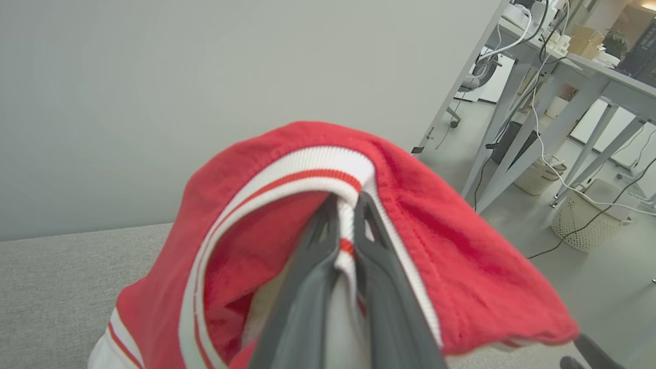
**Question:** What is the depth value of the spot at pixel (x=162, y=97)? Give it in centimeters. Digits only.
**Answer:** 45.8

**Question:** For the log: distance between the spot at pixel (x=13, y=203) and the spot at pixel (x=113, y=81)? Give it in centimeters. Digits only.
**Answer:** 25.3

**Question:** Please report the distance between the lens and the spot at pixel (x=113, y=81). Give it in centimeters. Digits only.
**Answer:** 41.9

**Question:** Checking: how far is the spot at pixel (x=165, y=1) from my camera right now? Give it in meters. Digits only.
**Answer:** 0.386

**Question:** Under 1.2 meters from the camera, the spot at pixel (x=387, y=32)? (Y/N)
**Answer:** Y

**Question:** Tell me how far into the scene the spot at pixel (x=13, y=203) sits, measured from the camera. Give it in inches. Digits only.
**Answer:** 18.1

